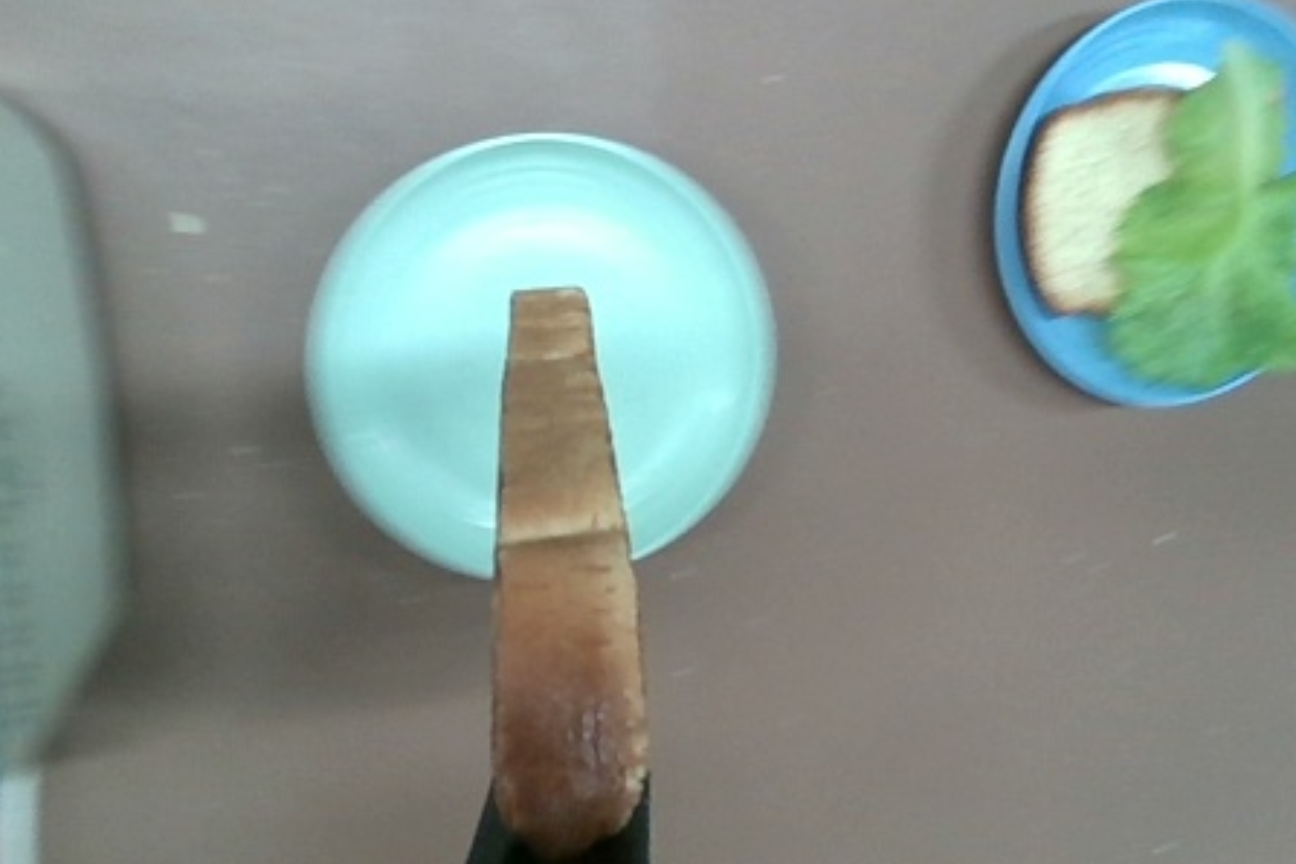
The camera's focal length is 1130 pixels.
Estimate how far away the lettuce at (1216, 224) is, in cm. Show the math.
Real span ~ 15.1 cm
Edge pixels: (1216, 73), (1216, 384)
Span in pixels = 384 - 73 = 311 px
Distance from the camera = focal length * real span / span in pixels = 1130 * 15.1 / 311 = 54.9 cm
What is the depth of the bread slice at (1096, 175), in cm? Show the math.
Real span ~ 10.2 cm
Edge pixels: (1080, 310), (1106, 94)
Span in pixels = sqrt((1106 - 1080)**2 + (310 - 94)**2) = 218 px
Distance from the camera = focal length * real span / span in pixels = 1130 * 10.2 / 218 = 52.9 cm
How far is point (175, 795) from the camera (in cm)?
52.1
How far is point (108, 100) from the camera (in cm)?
45.7
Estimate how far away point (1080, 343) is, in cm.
55.8
